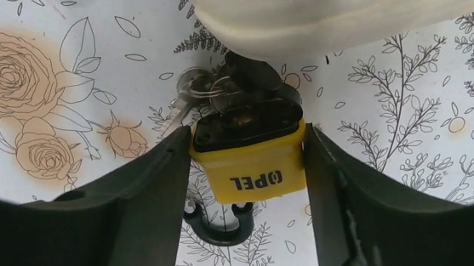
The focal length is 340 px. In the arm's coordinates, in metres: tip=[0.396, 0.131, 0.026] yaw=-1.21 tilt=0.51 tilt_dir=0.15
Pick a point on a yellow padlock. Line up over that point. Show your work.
Yellow padlock: at (249, 152)
Where the gripper would land: (248, 133)
Error right in the picture ≈ 0.000 m
Error up in the picture ≈ -0.001 m
Picture right, in the arm's axes = (cos(yaw), sin(yaw)) = (cos(-1.21), sin(-1.21)) = (0.353, -0.936)
Picture up, in the arm's axes = (-sin(yaw), cos(yaw)) = (0.936, 0.353)
Move = error right · picture right + error up · picture up = 0.000 · (0.353, -0.936) + (-0.001) · (0.936, 0.353) = (-0.001, 0.000) m
Goal = tip + move = (0.396, 0.131) + (-0.001, 0.000) = (0.395, 0.131) m
Length of the move = √((-0.001)² + 0.000²) = 0.001 m
Lined up before the move (within 0.02 m)? 0.001 < 0.02, so yes
